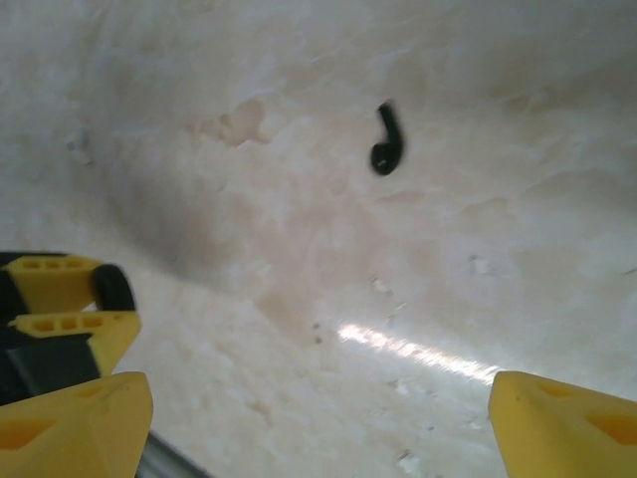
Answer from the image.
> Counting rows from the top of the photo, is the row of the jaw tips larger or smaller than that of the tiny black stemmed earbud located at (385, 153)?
larger
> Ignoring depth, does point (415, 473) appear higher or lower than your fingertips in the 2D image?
lower
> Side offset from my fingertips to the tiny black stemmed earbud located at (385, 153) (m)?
right by 0.031
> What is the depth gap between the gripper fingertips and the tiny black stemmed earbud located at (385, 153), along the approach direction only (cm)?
11.3
